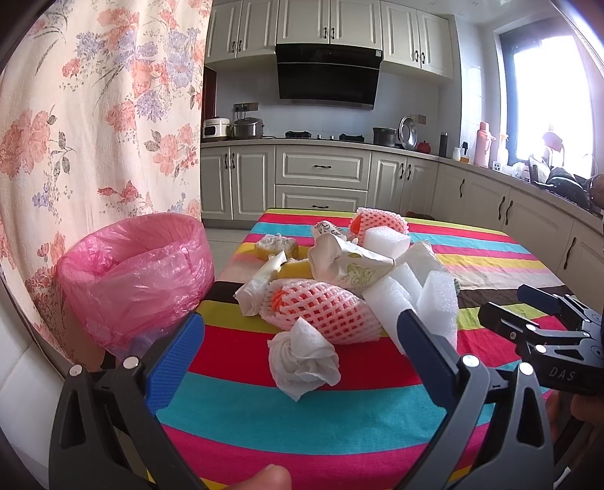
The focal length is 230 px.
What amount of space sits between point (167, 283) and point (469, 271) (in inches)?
19.30

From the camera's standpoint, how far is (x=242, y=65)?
1.701m

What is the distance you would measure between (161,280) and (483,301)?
44.8 cm

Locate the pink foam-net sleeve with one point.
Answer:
(325, 313)

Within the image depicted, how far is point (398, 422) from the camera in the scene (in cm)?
14.4

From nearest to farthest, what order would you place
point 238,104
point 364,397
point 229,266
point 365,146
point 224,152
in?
point 364,397, point 229,266, point 365,146, point 224,152, point 238,104

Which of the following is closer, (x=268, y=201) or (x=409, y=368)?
(x=409, y=368)

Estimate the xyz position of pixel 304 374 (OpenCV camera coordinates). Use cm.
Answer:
(0.3, 10.0, 16.5)

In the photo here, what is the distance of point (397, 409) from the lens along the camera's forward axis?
156 millimetres

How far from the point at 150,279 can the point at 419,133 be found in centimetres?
250.3

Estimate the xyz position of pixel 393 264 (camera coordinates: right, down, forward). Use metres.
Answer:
(0.107, 0.018, 0.253)

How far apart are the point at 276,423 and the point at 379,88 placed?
249.5cm

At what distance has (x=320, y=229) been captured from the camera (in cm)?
37.7

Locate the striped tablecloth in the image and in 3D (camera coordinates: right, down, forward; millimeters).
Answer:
(340, 422), at (33, 145, 151)

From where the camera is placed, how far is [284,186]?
1820 mm

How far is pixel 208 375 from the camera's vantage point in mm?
188

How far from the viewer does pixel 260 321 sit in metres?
0.260

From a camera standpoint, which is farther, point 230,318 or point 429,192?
point 429,192

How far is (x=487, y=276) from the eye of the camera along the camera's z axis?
340mm
